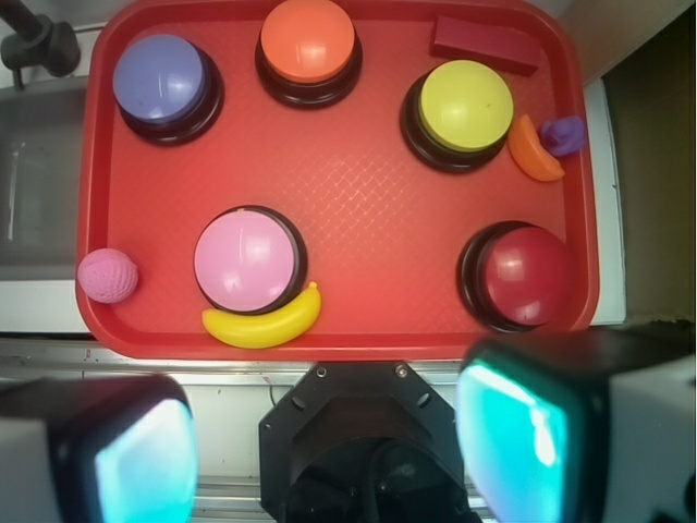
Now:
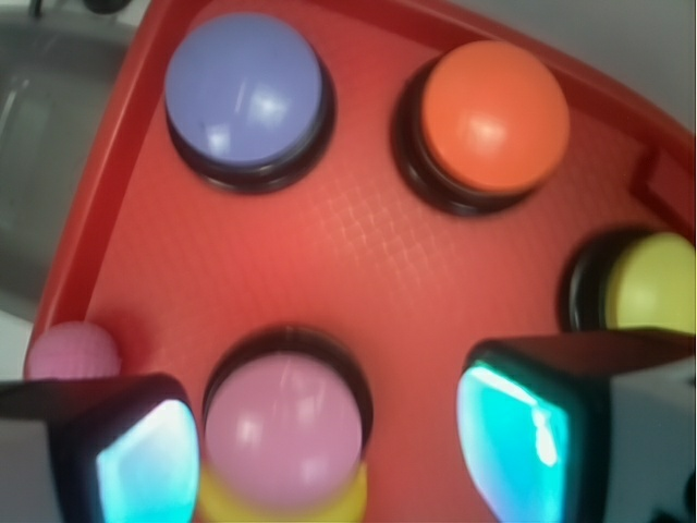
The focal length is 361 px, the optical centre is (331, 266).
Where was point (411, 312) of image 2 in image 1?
[309, 179]
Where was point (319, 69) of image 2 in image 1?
[199, 53]
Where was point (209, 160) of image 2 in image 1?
[153, 123]
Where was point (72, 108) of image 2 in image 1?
[63, 135]
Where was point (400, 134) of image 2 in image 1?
[262, 75]
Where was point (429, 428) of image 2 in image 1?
[348, 247]
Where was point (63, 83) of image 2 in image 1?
[52, 122]
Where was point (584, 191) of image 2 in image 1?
[395, 69]
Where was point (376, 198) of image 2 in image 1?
[263, 119]
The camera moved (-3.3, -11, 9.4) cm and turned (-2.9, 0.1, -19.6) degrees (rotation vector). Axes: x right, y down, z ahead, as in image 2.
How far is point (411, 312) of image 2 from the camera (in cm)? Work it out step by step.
In image 1: (309, 179)
Lens distortion: small
Corrected for the turn = (309, 179) rotated by (2.9, -0.1, 19.6) degrees = (342, 157)
Shift in y = 157 - 312 = -155 px
Pixels from centre = 157 - 266 = -109 px
Depth = (focal length * move down - pixels from centre * move ahead) / shift = (361 * (-11) - (-109) * 9.4) / (-155) = (-3971 - (-1024.6)) / (-155) = -2946.4 / (-155) = 19.0 cm
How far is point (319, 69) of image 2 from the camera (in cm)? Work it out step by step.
In image 1: (199, 53)
Lens distortion: too large to triangulate
Depth ≈ 15.9 cm
